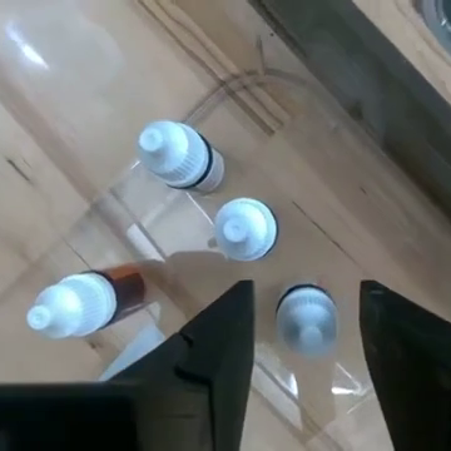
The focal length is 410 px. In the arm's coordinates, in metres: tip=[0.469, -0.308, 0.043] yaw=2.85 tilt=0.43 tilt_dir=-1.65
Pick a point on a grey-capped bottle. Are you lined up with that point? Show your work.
Grey-capped bottle: at (305, 316)
Going straight down, the gripper lands at: (311, 295)
Gap right in the image: about -0.002 m
Gap up in the image: about -0.005 m
Image right, in the arm's axes = (cos(yaw), sin(yaw)) = (cos(2.85), sin(2.85)) = (-0.958, 0.287)
Image up, in the arm's axes = (-sin(yaw), cos(yaw)) = (-0.287, -0.958)
Move = gap right * image right + gap up * image up = -0.002 * (-0.958, 0.287) + (-0.005) * (-0.287, -0.958) = (0.003, 0.004) m
Target = tip + move = (0.469, -0.308) + (0.003, 0.004) = (0.472, -0.304) m
Length of the move = sqrt(0.003^2 + 0.004^2) = 0.005 m
Lined up (within 0.02 m)? 0.005 < 0.02, so yes
